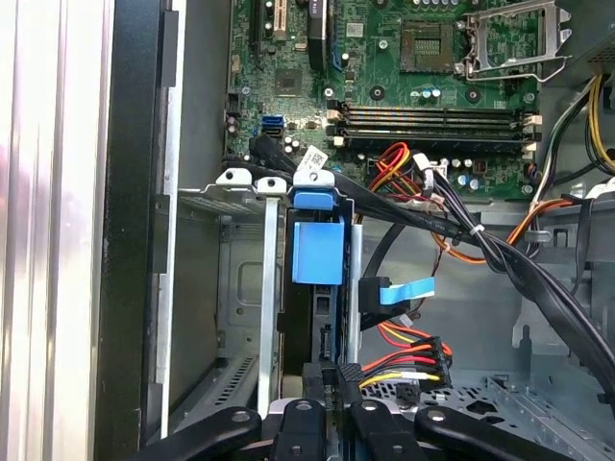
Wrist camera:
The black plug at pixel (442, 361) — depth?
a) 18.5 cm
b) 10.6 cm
a
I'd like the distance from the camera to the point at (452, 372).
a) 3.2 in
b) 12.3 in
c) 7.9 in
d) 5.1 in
b
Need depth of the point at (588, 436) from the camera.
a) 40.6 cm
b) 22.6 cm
b
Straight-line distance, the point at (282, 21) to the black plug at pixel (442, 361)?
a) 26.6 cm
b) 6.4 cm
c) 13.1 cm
a
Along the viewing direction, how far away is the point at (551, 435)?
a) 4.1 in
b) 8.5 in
b
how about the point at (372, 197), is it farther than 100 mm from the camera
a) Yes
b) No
a
